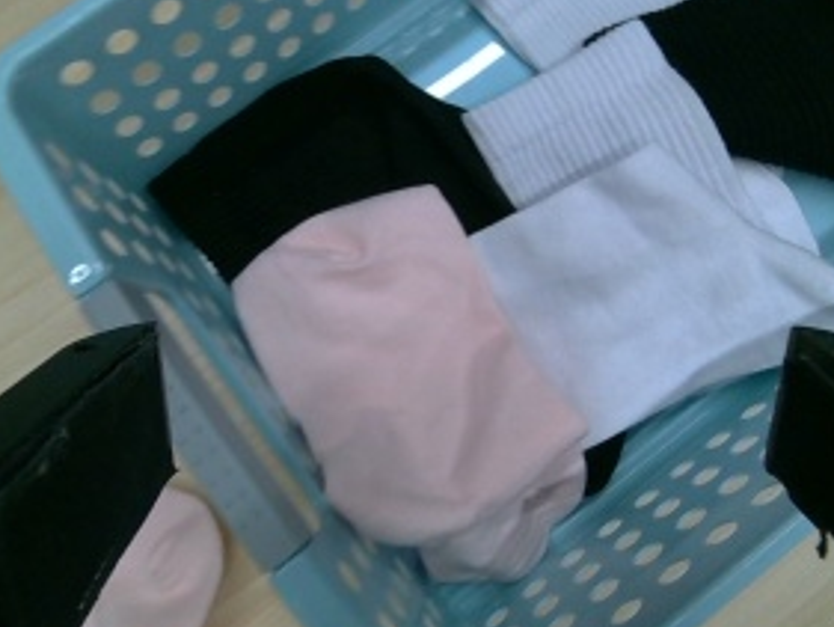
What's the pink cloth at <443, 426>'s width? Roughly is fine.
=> roughly 7 cm
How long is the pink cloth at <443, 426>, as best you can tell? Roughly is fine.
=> roughly 13 cm
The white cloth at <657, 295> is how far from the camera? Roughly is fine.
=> roughly 21 cm
